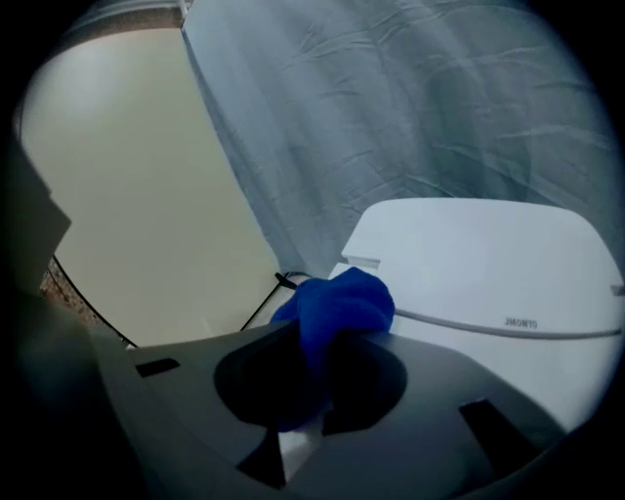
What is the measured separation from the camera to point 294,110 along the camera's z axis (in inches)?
12.11

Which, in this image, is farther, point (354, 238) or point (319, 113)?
point (319, 113)

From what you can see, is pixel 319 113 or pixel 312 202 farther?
pixel 312 202

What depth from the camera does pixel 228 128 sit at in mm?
487

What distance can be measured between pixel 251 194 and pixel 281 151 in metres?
0.325

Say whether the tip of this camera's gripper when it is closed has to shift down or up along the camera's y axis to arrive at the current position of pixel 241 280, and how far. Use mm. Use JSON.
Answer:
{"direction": "down", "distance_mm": 122}

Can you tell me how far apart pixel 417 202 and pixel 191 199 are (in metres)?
0.743

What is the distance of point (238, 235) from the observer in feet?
2.225

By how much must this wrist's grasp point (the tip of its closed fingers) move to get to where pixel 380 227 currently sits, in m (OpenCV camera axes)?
(0.096, -0.079, 0.080)

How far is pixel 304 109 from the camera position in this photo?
0.966ft

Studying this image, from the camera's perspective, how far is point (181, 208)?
46.5 cm

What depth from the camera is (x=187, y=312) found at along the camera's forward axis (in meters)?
0.479

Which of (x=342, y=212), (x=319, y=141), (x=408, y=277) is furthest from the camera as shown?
(x=342, y=212)

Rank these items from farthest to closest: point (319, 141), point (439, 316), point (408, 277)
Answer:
point (319, 141) > point (408, 277) > point (439, 316)

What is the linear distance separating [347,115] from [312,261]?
2.000 feet

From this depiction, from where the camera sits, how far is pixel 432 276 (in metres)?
0.108

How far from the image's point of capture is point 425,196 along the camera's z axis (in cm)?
26.5

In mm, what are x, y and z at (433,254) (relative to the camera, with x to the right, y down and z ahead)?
(118, 8, 123)

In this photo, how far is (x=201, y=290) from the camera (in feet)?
1.762

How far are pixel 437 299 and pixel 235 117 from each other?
0.757 m

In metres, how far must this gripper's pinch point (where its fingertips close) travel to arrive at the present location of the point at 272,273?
0.790

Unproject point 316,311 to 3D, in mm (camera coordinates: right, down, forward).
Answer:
(2, 41, 88)

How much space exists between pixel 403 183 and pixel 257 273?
0.761m

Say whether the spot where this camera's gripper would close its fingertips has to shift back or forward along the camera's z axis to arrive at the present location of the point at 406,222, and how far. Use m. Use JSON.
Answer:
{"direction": "forward", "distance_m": 0.065}

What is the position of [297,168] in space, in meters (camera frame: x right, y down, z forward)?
(-0.053, -0.249, 0.437)

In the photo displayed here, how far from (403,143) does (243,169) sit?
656 mm

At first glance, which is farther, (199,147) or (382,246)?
(199,147)
